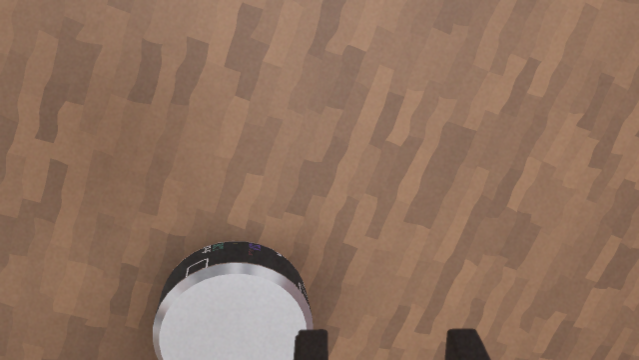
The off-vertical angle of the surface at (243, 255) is 0°.
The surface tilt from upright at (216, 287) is 90°.
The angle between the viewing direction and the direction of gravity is 20°.
